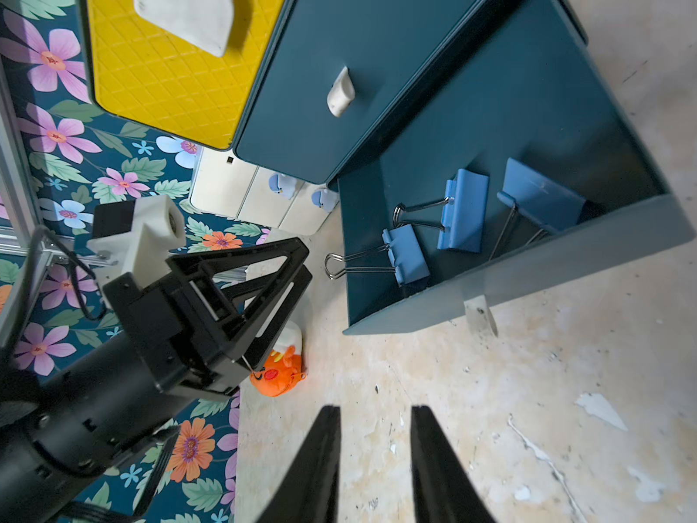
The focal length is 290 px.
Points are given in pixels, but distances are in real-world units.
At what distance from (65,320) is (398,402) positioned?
0.74 meters

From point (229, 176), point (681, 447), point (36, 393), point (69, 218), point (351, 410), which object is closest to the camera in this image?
point (681, 447)

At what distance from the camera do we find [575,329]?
5.76 inches

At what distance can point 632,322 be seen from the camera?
127 millimetres

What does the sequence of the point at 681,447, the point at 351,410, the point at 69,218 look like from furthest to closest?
the point at 69,218, the point at 351,410, the point at 681,447

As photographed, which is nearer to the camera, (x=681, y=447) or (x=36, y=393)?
(x=681, y=447)

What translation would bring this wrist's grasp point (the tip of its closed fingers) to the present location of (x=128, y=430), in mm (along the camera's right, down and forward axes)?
(-108, 23, 47)

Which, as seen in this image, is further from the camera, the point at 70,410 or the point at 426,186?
the point at 426,186

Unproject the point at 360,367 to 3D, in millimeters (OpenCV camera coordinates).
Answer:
(14, 100, 298)

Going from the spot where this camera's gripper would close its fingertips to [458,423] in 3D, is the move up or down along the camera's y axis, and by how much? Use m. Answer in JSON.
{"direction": "down", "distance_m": 0.054}

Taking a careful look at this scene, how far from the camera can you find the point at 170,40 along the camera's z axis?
0.14 metres

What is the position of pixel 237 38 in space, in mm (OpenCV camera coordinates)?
(-54, -102, 146)

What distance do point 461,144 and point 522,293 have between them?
115 mm

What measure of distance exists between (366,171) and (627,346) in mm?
230

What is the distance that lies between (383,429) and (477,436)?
3.73 inches

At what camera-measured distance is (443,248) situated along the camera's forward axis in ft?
0.68

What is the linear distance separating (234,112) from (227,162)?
15.6 cm

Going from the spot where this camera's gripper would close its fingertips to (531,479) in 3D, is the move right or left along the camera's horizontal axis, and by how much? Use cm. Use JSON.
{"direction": "right", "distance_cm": 9.2}

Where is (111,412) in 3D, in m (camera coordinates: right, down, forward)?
(-0.102, 0.061, 0.136)

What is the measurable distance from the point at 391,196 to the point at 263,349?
0.17m

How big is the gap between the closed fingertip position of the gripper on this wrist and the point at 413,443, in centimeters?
2.0

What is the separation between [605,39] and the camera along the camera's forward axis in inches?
5.92

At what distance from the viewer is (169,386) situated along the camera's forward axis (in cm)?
13.5

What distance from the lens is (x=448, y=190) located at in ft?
0.67

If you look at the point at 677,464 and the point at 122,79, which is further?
the point at 122,79

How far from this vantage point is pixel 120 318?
140mm

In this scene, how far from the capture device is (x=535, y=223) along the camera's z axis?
0.17 m
